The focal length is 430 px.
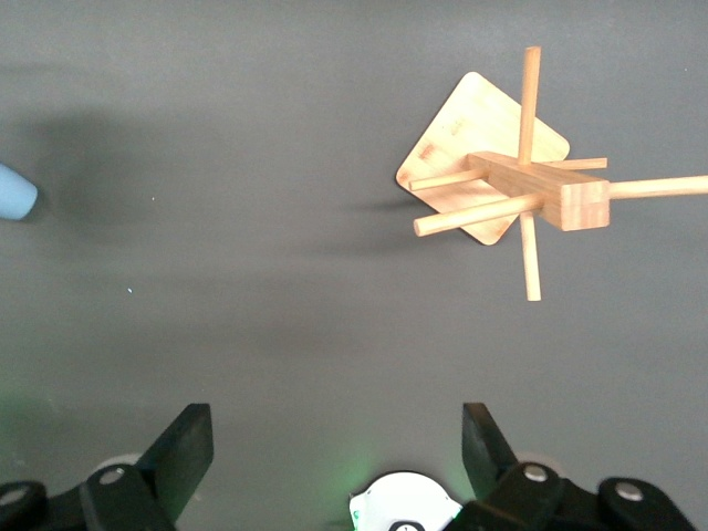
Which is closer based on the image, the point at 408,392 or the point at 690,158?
the point at 690,158

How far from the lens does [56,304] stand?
664 mm

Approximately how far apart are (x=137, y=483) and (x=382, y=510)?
0.635m

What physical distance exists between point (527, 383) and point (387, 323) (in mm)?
223

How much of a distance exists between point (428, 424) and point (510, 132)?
1.433ft

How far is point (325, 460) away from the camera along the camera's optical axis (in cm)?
69.8

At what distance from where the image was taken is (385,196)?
567mm

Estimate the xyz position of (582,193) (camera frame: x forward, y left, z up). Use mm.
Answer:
(224, -118, 39)

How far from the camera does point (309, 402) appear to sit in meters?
0.669

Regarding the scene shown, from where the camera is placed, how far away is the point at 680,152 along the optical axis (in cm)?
51.6

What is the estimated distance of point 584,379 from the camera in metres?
0.613

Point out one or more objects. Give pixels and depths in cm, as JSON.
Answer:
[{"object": "cup", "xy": [13, 194], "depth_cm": 56.7}]

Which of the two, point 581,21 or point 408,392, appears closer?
point 581,21

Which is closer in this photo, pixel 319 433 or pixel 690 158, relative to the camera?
pixel 690 158

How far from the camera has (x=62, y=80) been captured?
564 millimetres

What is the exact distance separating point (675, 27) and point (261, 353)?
669 mm

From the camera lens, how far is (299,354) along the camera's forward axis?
25.47 inches

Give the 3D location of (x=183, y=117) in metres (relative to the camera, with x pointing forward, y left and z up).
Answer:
(0.564, 0.230, 0.198)
